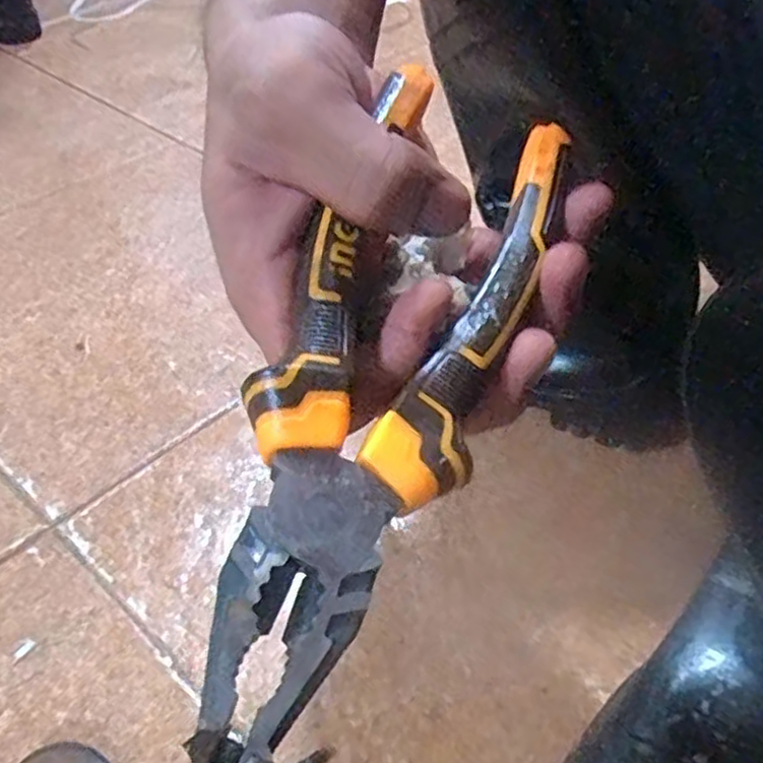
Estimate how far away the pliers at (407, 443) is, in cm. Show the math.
Edges: (558, 128), (196, 755)
True size across the line of sight ≈ 17.6 cm
Size in pixels = √((558 - 196)² + (755 - 128)²) = 724 px
Focal length ≈ 730 px
Depth = focal length · true size / size in pixels = 730 · 17.6 / 724 = 17.7 cm
